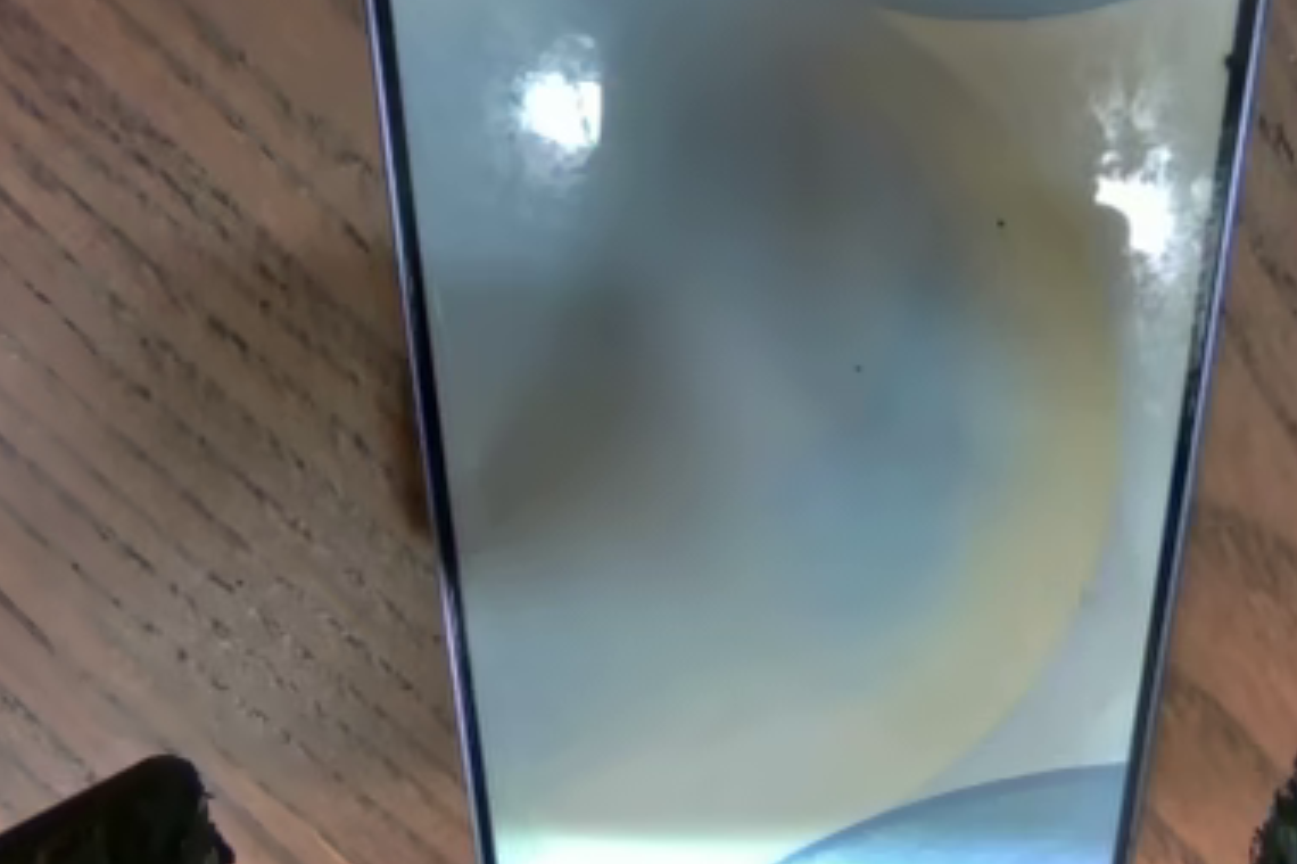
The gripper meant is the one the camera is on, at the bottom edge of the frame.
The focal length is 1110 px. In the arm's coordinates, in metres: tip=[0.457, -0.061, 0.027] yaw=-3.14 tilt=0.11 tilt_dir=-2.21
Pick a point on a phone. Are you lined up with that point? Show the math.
Phone: pixel (817, 59)
Where the gripper would land: (732, 654)
Offset right in the picture ≈ 0.008 m
Offset up in the picture ≈ 0.061 m
Picture right, in the arm's axes = (cos(yaw), sin(yaw)) = (cos(-3.14), sin(-3.14)) = (-1.000, -0.002)
Picture up, in the arm's axes = (-sin(yaw), cos(yaw)) = (0.002, -1.000)
Move = offset right × picture right + offset up × picture up = 0.008 × (-1.000, -0.002) + 0.061 × (0.002, -1.000) = (-0.008, -0.061) m
Target = tip + move = (0.457, -0.061) + (-0.008, -0.061) = (0.449, -0.122) m
Distance to move = √((-0.008)² + (-0.061)²) = 0.062 m
Lined up (within 0.02 m)? 0.062 ≥ 0.02, so no
